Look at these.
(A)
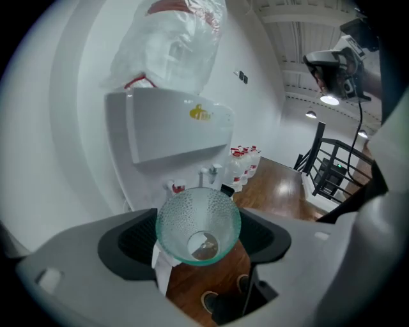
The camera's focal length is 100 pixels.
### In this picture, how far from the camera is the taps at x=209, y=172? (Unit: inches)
about 11.4 inches

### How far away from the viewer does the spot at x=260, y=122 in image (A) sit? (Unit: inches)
about 66.8 inches

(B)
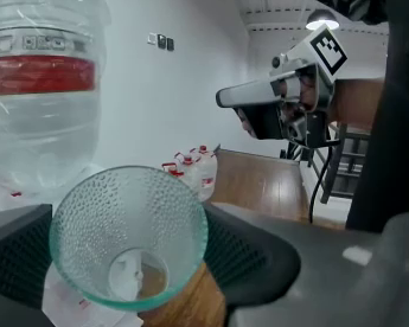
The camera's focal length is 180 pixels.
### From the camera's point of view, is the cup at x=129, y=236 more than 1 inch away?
yes

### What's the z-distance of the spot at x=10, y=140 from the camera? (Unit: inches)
about 6.1 inches

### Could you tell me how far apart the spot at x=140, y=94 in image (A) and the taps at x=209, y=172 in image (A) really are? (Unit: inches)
about 9.7 inches

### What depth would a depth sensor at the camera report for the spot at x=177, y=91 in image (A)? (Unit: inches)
about 5.1 inches

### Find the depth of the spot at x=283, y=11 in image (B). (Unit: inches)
about 157.5 inches

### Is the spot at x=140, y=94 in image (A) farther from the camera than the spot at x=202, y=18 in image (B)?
no

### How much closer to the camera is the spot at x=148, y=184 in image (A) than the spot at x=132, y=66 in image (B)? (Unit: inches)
27.3 inches

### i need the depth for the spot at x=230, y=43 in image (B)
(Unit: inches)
about 112.4 inches

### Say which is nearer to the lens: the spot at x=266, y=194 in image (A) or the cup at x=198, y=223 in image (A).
the cup at x=198, y=223 in image (A)

